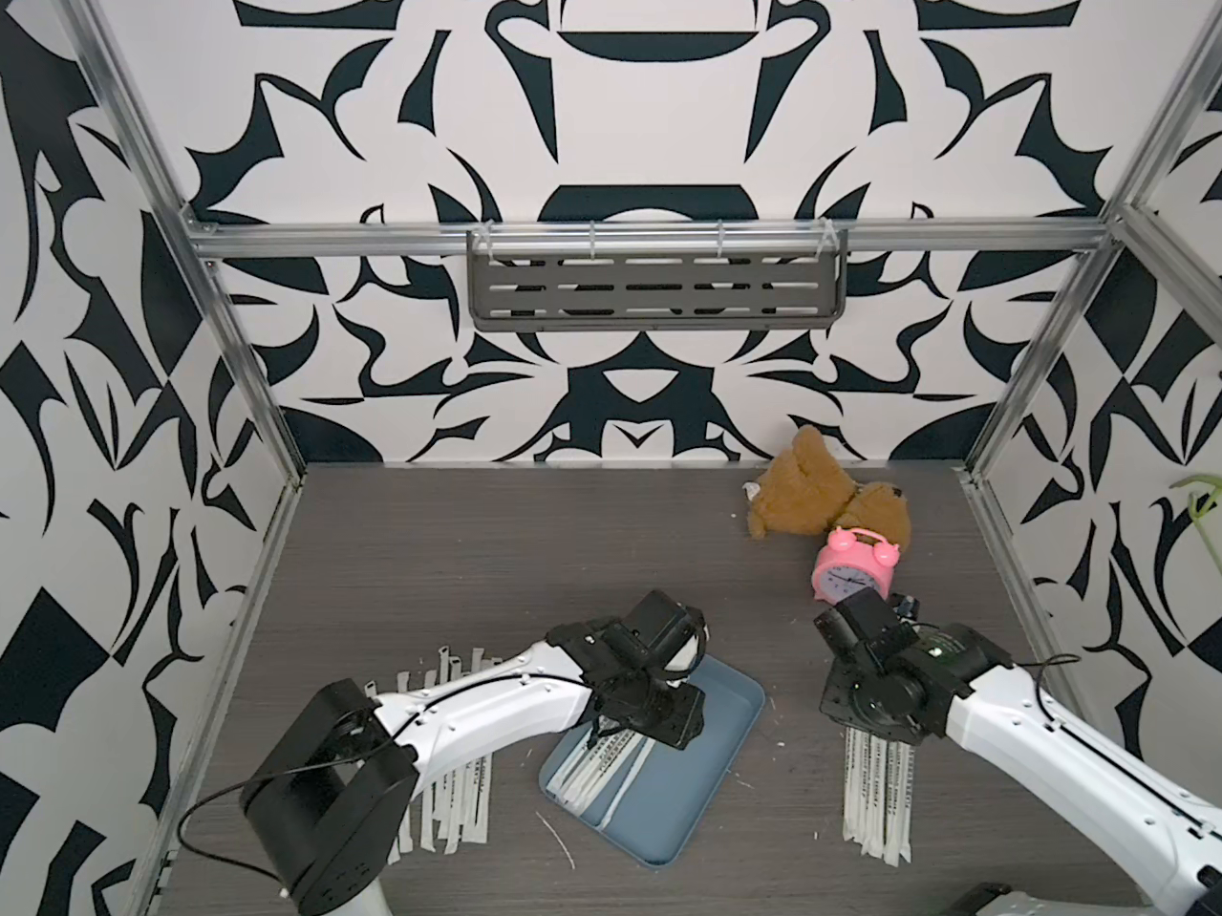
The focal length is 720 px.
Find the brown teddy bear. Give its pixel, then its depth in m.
(806, 491), 1.076 m
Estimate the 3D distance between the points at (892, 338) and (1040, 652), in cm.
50.8
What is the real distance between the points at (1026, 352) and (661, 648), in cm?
82.3
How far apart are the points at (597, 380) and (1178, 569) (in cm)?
80.8
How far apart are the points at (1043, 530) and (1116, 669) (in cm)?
25.8
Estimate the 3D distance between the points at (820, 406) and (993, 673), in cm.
71.3
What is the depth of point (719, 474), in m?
1.253
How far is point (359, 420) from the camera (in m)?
1.193
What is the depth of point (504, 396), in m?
1.168
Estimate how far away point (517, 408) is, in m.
1.187
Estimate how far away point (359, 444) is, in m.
1.241
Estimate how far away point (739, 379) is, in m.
1.147
